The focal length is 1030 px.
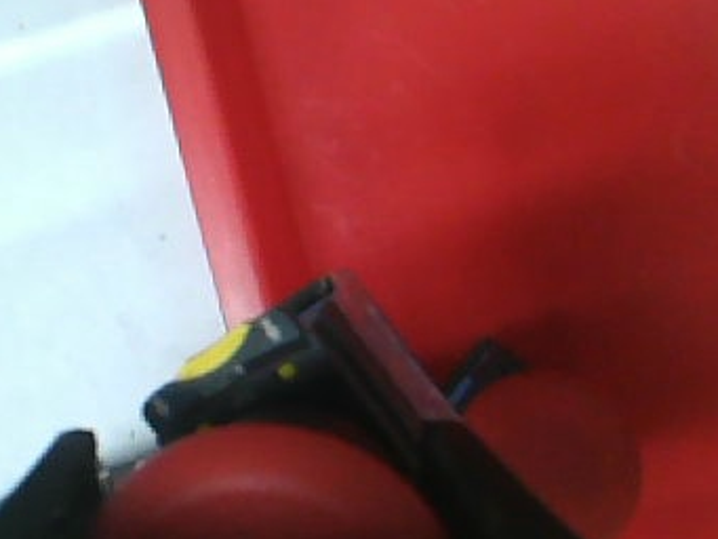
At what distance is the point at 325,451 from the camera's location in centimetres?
9.2

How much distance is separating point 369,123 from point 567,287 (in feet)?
0.23

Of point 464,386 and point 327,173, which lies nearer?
point 464,386

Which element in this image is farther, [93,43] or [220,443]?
[93,43]

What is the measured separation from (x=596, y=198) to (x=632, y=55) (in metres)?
0.04

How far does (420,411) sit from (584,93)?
191 mm

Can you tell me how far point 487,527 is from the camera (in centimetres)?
9.2

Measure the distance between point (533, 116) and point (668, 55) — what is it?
0.04 metres

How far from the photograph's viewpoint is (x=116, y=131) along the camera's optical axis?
29.5 cm

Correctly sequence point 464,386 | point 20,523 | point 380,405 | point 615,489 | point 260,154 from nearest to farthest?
point 20,523 → point 380,405 → point 615,489 → point 464,386 → point 260,154

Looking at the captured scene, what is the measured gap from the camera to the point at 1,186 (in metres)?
0.30

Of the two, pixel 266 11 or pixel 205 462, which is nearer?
pixel 205 462

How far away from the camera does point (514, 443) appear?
0.720 feet

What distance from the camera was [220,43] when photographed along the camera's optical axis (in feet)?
0.90

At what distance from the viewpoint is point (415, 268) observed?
0.961ft

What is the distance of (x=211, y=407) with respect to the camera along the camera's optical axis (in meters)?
0.12

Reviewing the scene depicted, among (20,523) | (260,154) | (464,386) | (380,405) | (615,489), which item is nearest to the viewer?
(20,523)

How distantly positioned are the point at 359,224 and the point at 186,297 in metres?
0.05

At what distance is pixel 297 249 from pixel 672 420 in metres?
0.11

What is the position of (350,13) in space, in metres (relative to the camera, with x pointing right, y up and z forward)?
(-0.002, 0.073, 0.293)

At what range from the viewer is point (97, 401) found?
29.4 cm

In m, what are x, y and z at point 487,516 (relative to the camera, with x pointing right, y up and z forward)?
(0.011, -0.022, 0.094)

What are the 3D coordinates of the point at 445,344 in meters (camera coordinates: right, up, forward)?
(0.024, -0.021, 0.293)
